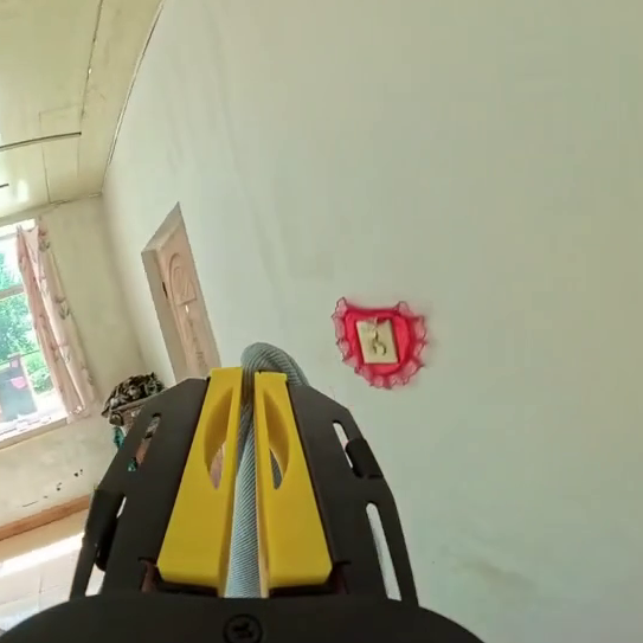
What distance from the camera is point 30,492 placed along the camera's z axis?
2.245 m

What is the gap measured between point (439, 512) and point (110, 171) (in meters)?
3.479

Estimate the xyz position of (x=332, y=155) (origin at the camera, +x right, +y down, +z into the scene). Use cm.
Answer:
(4.4, -43.5, 83.6)

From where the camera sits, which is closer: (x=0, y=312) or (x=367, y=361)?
(x=367, y=361)

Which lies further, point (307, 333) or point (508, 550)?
point (307, 333)

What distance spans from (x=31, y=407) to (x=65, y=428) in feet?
1.571

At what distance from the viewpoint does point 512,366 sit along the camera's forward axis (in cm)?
62.3

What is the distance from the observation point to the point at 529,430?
23.94 inches

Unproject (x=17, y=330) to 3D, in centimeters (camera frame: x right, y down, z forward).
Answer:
(-319.3, -3.7, 251.3)

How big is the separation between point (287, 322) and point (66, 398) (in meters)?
2.901

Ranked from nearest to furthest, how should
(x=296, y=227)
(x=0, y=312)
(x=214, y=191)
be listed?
(x=296, y=227), (x=214, y=191), (x=0, y=312)

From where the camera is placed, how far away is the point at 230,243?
1.327 meters

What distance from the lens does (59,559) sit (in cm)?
180.2

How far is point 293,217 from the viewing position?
3.303ft

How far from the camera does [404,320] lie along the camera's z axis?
2.610 ft

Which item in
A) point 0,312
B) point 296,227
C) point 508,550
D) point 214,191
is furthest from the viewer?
point 0,312

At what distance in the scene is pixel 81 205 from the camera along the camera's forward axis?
2857 millimetres

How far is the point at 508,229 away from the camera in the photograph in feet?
1.903

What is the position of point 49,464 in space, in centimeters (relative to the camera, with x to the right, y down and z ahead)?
(-284.2, 145.8, 243.1)

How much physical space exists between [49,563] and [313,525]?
3.615 metres

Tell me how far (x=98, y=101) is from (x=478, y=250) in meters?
2.492

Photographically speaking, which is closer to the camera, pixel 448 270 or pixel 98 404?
pixel 448 270

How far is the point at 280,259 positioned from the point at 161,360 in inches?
84.11
